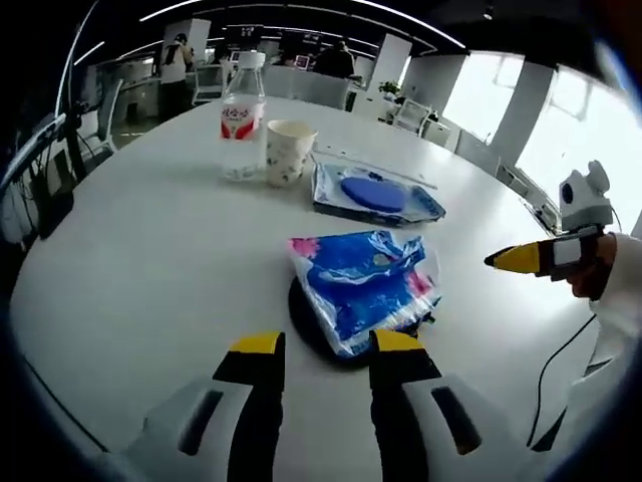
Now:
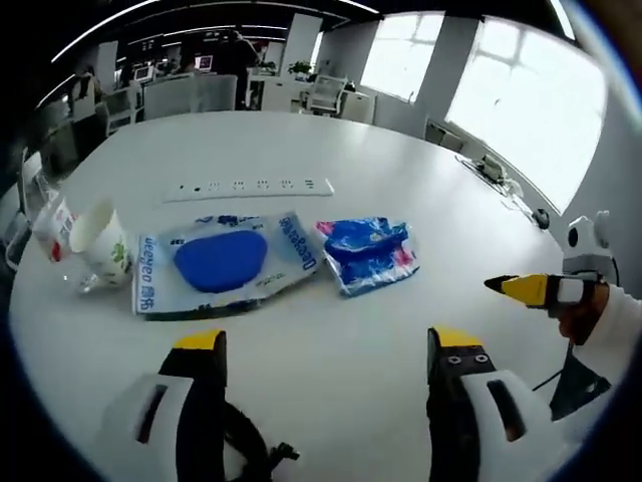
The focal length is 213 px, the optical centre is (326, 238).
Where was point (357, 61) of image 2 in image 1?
[441, 92]
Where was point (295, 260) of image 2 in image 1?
[423, 210]
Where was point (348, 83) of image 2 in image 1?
[432, 113]
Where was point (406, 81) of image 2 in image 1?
[485, 121]
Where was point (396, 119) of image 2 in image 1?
[472, 156]
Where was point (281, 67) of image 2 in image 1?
[369, 84]
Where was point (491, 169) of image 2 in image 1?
[547, 216]
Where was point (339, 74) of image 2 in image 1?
[424, 102]
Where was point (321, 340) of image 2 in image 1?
[439, 258]
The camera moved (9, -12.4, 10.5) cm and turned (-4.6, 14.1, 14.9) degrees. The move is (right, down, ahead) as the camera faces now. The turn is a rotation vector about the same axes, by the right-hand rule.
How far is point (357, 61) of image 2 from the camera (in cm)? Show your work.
Same point in image 1: (441, 92)
Lens distortion: too large to triangulate
Estimated depth ≈ 328.4 cm
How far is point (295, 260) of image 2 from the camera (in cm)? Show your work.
Same point in image 1: (423, 210)
Lens distortion: too large to triangulate
Estimated depth ≈ 22.9 cm
